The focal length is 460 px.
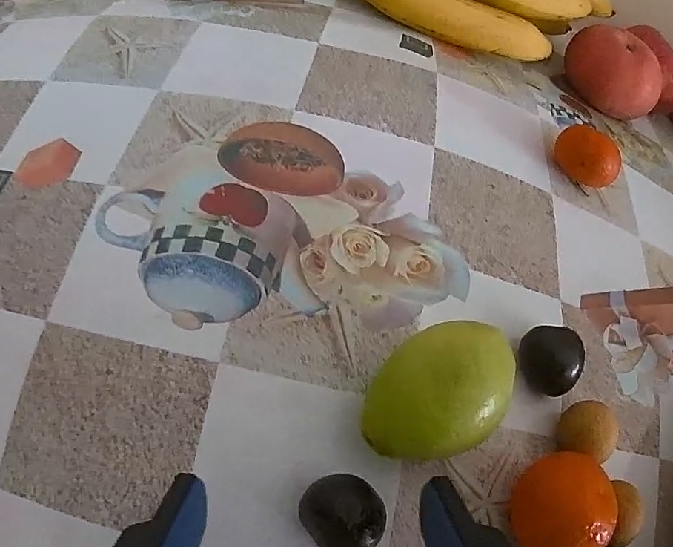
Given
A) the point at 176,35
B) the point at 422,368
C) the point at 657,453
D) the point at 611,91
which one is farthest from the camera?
the point at 611,91

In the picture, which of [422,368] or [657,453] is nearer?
[422,368]

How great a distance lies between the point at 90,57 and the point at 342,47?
0.138 m

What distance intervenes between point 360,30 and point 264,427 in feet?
0.768

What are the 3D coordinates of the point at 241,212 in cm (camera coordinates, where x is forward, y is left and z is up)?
(17.4, 3.7, 2.4)

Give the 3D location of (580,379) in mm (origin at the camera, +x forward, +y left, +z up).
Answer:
(172, -105, -41)

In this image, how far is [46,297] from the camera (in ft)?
0.469

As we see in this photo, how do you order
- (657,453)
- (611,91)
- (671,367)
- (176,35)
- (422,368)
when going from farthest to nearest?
1. (611,91)
2. (176,35)
3. (671,367)
4. (657,453)
5. (422,368)

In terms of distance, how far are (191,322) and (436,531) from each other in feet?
0.338

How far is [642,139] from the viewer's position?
0.934 feet

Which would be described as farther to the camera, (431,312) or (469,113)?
(469,113)

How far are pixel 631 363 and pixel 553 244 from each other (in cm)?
6.9

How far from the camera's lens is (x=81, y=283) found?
0.149 m

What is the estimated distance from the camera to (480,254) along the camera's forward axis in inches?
7.45

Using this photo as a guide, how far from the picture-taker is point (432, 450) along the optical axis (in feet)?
0.394

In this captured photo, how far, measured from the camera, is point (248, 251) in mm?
167

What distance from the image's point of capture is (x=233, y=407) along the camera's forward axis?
0.139 metres

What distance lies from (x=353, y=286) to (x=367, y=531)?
0.286ft

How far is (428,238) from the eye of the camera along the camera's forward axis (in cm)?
18.6

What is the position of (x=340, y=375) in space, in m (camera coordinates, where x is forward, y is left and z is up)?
(0.152, -0.001, -0.034)

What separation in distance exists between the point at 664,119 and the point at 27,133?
0.478 metres

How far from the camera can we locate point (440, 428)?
119mm

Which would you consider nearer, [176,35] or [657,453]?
[657,453]
